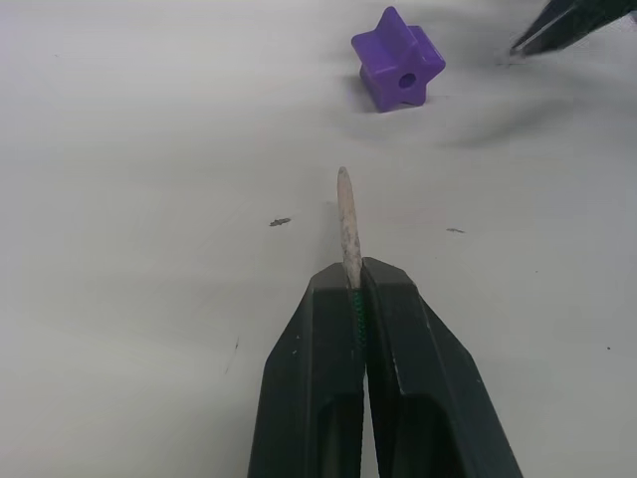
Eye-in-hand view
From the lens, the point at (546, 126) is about 165 mm away.
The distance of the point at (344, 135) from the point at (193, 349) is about 104 mm.
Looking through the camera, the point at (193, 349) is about 115 mm away.
